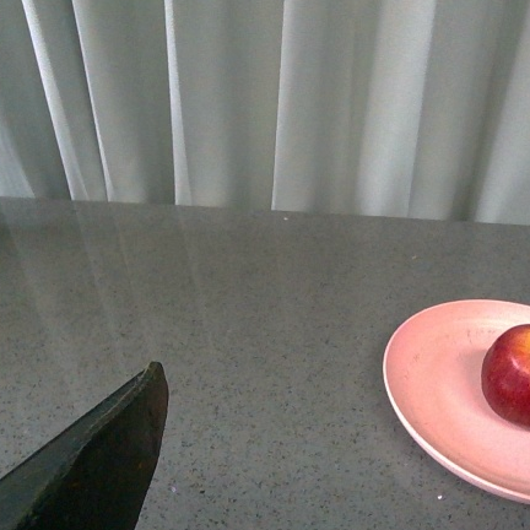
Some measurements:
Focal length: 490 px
I need the distance between the fingertips and the plate at x=433, y=356. 37.3 cm
In the approach direction, what's the distance between the fingertips and the apple at x=526, y=362? 20.6 cm
The apple at x=526, y=362 is to the right of the end effector, true? (Y/N) Y
